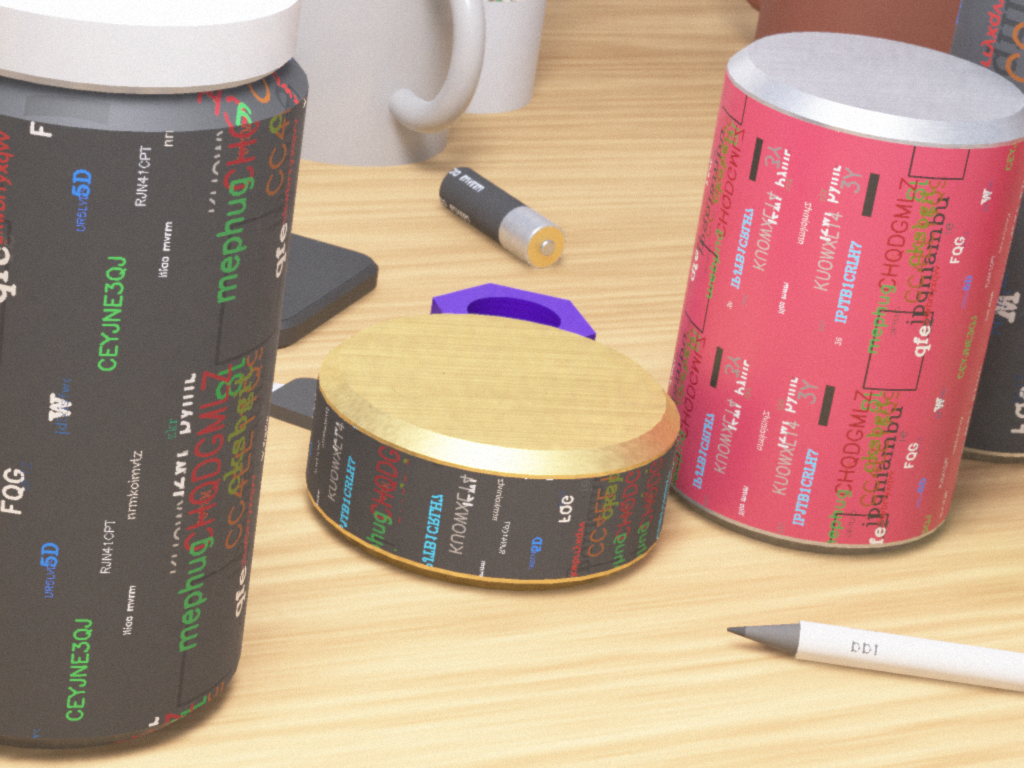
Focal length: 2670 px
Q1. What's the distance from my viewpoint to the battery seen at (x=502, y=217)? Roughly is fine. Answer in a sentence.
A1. The estimated depth of the battery seen at (x=502, y=217) from the camera is 795 millimetres.

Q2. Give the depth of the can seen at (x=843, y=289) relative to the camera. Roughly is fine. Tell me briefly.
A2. The can seen at (x=843, y=289) sits 610 millimetres from the camera.

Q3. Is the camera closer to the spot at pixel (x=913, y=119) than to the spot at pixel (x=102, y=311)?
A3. Nope

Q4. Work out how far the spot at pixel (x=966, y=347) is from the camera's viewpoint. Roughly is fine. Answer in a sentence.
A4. The camera depth at the spot at pixel (x=966, y=347) is 628 millimetres.

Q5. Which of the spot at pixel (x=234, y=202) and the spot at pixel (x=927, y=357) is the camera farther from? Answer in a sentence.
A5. Checking the spot at pixel (x=234, y=202) against the spot at pixel (x=927, y=357), the farther from the camera turns out to be the spot at pixel (x=927, y=357).

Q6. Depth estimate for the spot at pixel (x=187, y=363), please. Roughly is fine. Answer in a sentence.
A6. In camera coordinates, the spot at pixel (x=187, y=363) has a depth of 484 millimetres.

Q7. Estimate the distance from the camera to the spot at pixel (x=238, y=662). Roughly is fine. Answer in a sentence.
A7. The spot at pixel (x=238, y=662) is at a depth of 540 millimetres.

